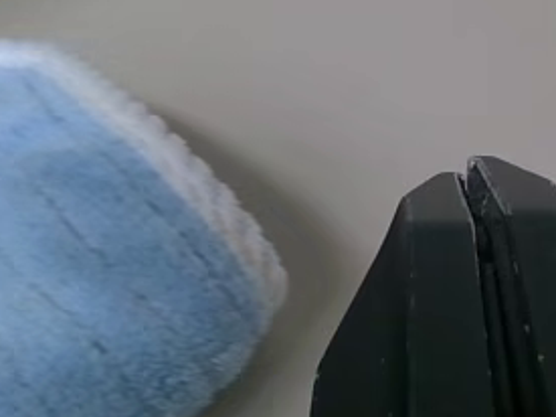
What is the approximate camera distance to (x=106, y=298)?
0.154m

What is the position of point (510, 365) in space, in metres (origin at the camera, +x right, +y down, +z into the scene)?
(0.019, 0.013, 0.063)

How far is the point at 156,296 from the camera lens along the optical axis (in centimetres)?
15.3

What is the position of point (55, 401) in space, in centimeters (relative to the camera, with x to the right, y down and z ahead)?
(-3.8, 3.3, 14.7)

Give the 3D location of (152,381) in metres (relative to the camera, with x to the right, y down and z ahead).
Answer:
(-0.021, 0.030, 0.145)

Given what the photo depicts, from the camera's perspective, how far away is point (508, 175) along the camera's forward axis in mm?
82

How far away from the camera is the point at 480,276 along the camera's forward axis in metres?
0.068

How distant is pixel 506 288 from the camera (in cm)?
6.7

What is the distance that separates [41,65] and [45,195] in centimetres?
4.6

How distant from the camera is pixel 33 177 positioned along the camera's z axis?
17.8cm

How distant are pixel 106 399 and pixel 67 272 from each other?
2.7 centimetres

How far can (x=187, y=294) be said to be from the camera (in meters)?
0.152

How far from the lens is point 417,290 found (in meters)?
0.067

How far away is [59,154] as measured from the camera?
18.1 centimetres
